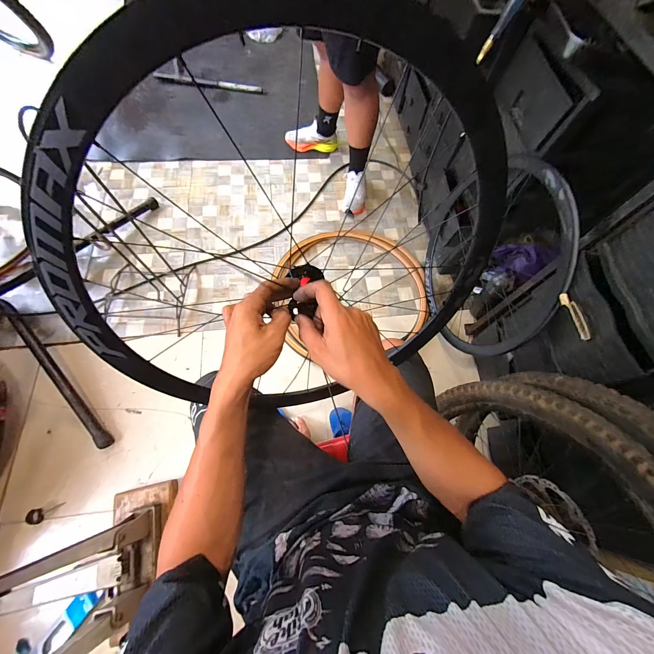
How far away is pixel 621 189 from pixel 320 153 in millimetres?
1346

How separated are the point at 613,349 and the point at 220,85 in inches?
86.99

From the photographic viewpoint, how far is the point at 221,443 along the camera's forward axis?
33.7 centimetres

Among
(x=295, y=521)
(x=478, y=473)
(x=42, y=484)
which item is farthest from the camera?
(x=42, y=484)

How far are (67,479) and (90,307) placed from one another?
967 millimetres

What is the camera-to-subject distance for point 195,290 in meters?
1.255

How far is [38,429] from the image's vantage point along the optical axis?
103.4 centimetres

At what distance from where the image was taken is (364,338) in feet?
1.085

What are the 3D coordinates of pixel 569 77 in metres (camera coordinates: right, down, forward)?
(0.596, -0.615, 0.736)

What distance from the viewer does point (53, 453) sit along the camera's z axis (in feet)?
3.327

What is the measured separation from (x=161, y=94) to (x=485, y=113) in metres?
1.826

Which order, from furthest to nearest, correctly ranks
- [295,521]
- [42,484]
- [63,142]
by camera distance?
[42,484], [295,521], [63,142]

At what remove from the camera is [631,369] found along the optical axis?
2.040ft

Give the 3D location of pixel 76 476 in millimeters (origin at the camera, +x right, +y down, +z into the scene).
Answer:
(-834, 497, 994)

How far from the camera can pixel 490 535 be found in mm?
313

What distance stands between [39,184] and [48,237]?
5.8cm

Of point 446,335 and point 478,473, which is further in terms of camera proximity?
point 446,335

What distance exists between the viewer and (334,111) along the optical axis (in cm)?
144.3

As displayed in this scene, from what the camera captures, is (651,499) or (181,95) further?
(181,95)

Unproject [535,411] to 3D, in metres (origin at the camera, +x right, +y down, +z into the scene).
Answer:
(0.448, 0.182, 0.643)

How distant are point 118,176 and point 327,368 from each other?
5.593ft

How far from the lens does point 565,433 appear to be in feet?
1.948

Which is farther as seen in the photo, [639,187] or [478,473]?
[639,187]
